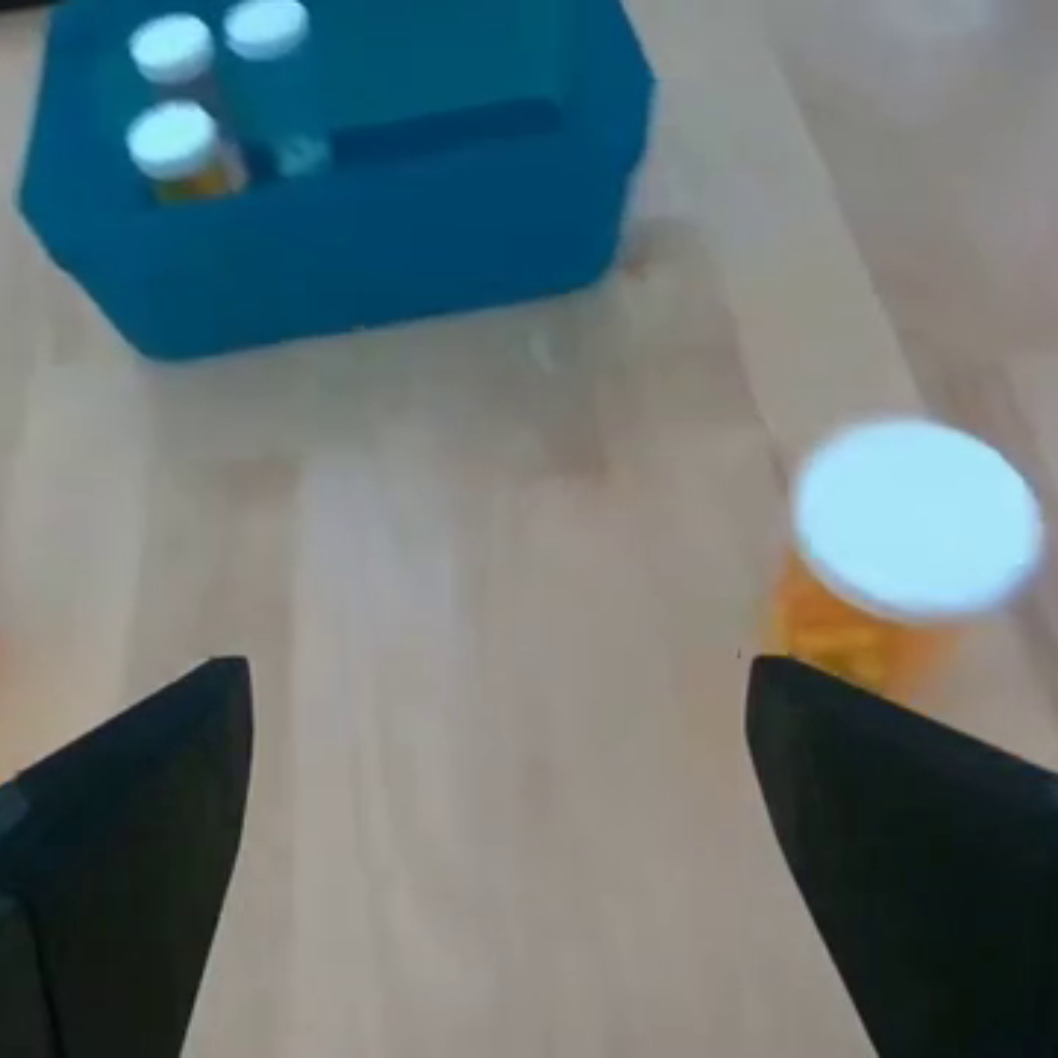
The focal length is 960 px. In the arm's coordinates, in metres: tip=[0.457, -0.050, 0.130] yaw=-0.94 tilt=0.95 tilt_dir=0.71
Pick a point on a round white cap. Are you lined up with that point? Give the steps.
Round white cap: pixel (918, 524)
Where the gripper would land if it went straight down: (534, 941)
Offset right in the image ≈ 0.082 m
Offset up in the image ≈ 0.061 m
Image right, in the arm's axes = (cos(yaw), sin(yaw)) = (cos(-0.94), sin(-0.94)) = (0.590, -0.808)
Image up, in the arm's axes = (-sin(yaw), cos(yaw)) = (0.808, 0.590)
Move = offset right × image right + offset up × image up = 0.082 × (0.590, -0.808) + 0.061 × (0.808, 0.590) = (0.098, -0.030) m
New position = tip + move = (0.457, -0.050) + (0.098, -0.030) = (0.555, -0.080) m
Distance to move = √(0.098² + (-0.030)²) = 0.102 m
Lined up (within 0.02 m)? 0.102 ≥ 0.02, so no
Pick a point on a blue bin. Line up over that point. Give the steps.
Blue bin: pixel (459, 210)
Where the gripper would land if it went straight down: (534, 941)
Offset right in the image ≈ -0.007 m
Offset up in the image ≈ 0.189 m
Image right, in the arm's axes = (cos(yaw), sin(yaw)) = (cos(-0.94), sin(-0.94)) = (0.590, -0.808)
Image up, in the arm's axes = (-sin(yaw), cos(yaw)) = (0.808, 0.590)
Move = offset right × image right + offset up × image up = -0.007 × (0.590, -0.808) + 0.189 × (0.808, 0.590) = (0.149, 0.117) m
New position = tip + move = (0.457, -0.050) + (0.149, 0.117) = (0.606, 0.067) m
Distance to move = √(0.149² + 0.117²) = 0.189 m
Lined up to begin with (within 0.02 m)? 0.189 ≥ 0.02, so no
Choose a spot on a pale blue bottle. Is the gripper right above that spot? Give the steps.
Pale blue bottle: pixel (283, 116)
Where the gripper would land if it went straight down: (534, 941)
Offset right in the image ≈ -0.068 m
Offset up in the image ≈ 0.269 m
Image right, in the arm's axes = (cos(yaw), sin(yaw)) = (cos(-0.94), sin(-0.94)) = (0.590, -0.808)
Image up, in the arm's axes = (-sin(yaw), cos(yaw)) = (0.808, 0.590)
Move = offset right × image right + offset up × image up = -0.068 × (0.590, -0.808) + 0.269 × (0.808, 0.590) = (0.177, 0.214) m
New position = tip + move = (0.457, -0.050) + (0.177, 0.214) = (0.634, 0.164) m
Distance to move = √(0.177² + 0.214²) = 0.278 m
Lined up (within 0.02 m)? 0.278 ≥ 0.02, so no
